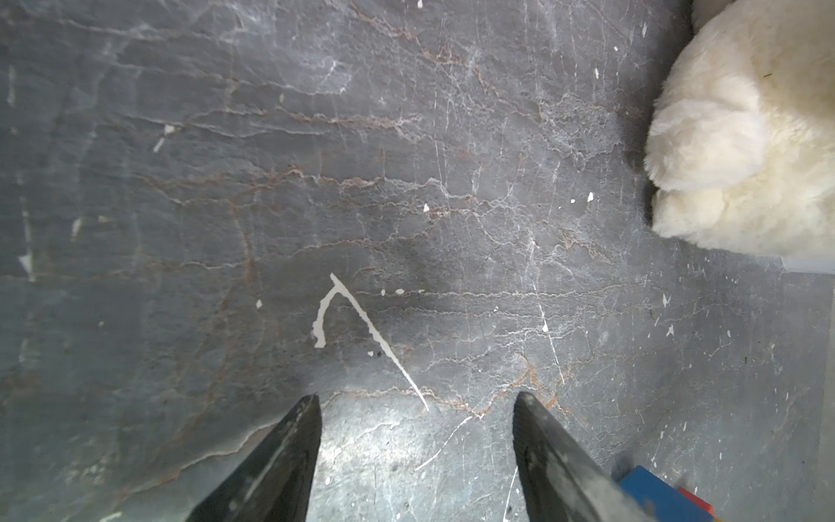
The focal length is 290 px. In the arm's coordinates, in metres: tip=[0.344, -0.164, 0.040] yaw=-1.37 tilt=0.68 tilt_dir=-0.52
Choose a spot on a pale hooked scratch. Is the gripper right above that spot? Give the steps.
Pale hooked scratch: pixel (337, 289)
Where the gripper would land: (386, 383)
Error right in the image ≈ -0.019 m
Error up in the image ≈ 0.037 m
Image right, in the arm's axes = (cos(yaw), sin(yaw)) = (cos(-1.37), sin(-1.37)) = (0.199, -0.980)
Image up, in the arm's axes = (-sin(yaw), cos(yaw)) = (0.980, 0.199)
Move = error right · image right + error up · image up = -0.019 · (0.199, -0.980) + 0.037 · (0.980, 0.199) = (0.032, 0.026) m
Goal = tip + move = (0.344, -0.164) + (0.032, 0.026) = (0.376, -0.138) m
Length of the move = √(0.032² + 0.026²) = 0.041 m
Lined up (within 0.02 m)? 0.041 ≥ 0.02, so no
